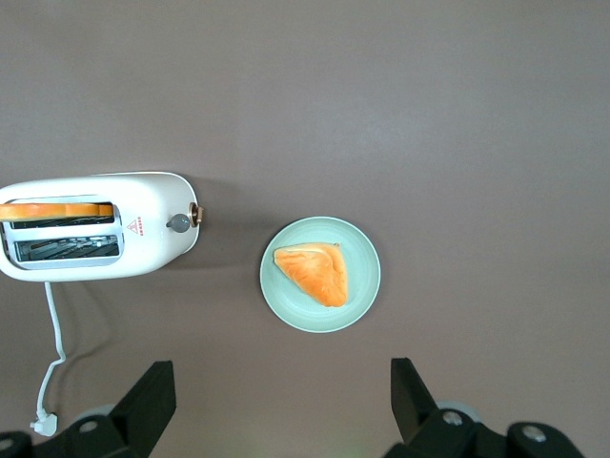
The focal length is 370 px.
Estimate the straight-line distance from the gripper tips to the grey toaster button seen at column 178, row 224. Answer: Approximately 35.3cm.
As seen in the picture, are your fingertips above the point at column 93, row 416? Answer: Yes.
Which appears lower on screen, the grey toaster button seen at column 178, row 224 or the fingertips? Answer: The fingertips.
